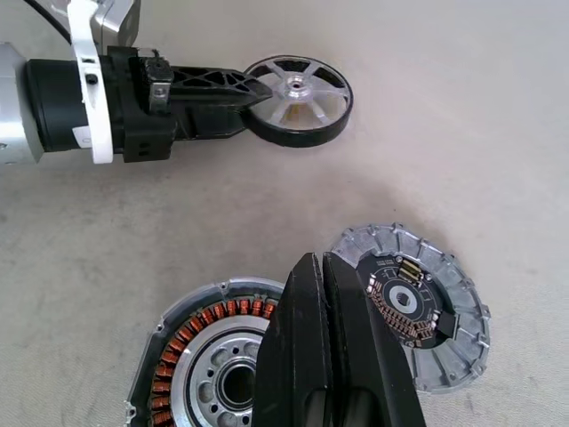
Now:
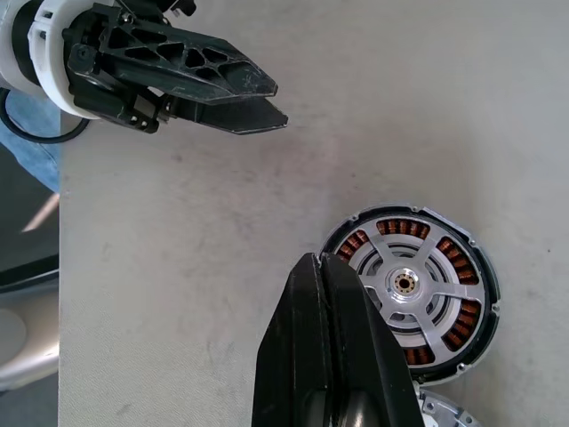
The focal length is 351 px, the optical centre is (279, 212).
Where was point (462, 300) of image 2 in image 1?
hidden
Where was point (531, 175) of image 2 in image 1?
[361, 153]
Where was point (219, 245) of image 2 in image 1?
[63, 300]
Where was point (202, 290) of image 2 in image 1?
[47, 356]
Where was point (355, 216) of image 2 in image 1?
moved
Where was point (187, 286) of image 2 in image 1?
[27, 357]
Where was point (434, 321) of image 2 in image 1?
hidden
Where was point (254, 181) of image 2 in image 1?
[97, 221]
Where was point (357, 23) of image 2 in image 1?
[183, 54]
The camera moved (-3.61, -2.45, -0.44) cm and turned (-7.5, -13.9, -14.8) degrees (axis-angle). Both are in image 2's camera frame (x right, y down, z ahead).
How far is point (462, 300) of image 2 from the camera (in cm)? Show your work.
Match in image 1: hidden, so can't triangulate
Depth: about 15.7 cm
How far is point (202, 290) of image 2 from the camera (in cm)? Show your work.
Match in image 1: (47, 356)
Lens distortion: small
Corrected for the turn = (47, 356) rotated by (7.5, 13.9, 14.8) degrees = (140, 248)
Parallax in x = 140 - 202 = -62 px
Pixels from centre = 140 - 279 = -139 px
Depth = (focal length * move right - pixels from centre * move ahead) / parallax = (351 * (-3.61) - (-139) * (-0.44)) / (-62) = (-1267.11 - 61.16) / (-62) = -1328.27 / (-62) = 21.4 cm
